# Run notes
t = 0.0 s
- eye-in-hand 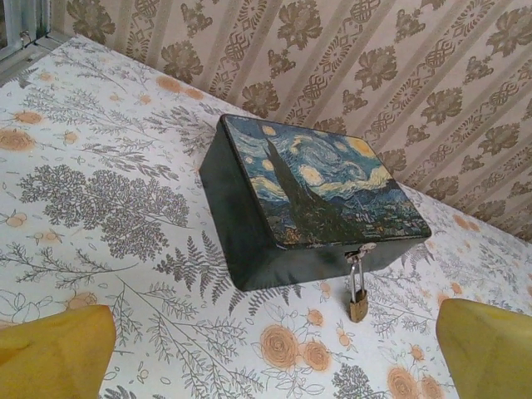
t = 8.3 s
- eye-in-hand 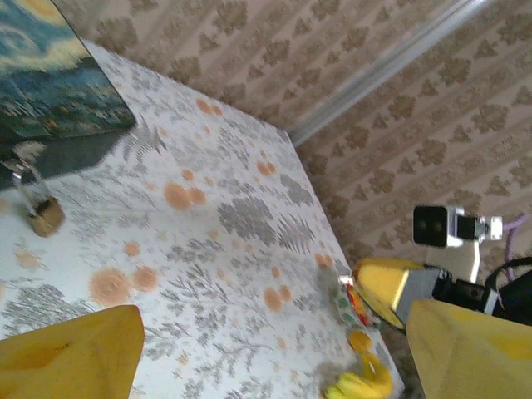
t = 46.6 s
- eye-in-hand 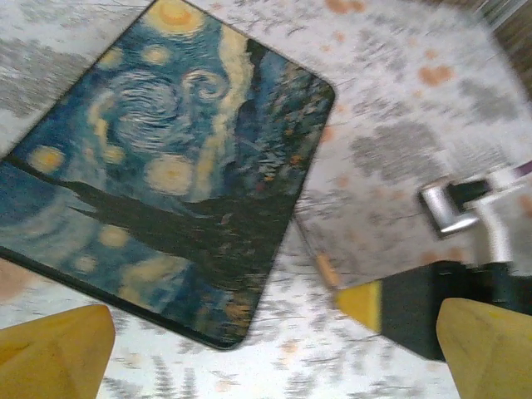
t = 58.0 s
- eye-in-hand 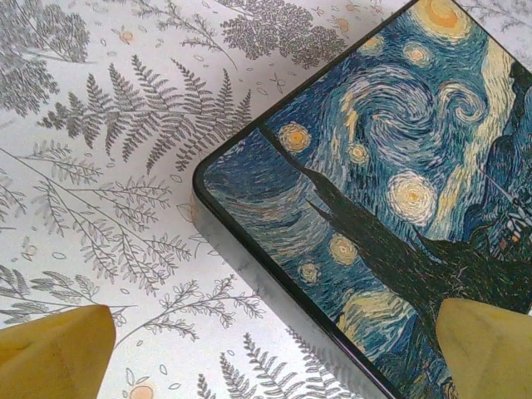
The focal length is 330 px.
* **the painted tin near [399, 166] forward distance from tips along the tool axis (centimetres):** 11
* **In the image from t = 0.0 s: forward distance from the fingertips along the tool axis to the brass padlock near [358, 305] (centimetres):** 20
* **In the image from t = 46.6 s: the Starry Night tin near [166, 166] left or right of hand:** left
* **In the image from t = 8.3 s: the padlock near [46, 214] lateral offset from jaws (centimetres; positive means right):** -21
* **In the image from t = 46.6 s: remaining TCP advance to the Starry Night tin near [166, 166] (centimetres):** 14
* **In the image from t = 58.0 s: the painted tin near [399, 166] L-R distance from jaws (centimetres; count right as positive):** +7
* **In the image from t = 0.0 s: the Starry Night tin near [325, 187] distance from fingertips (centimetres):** 27
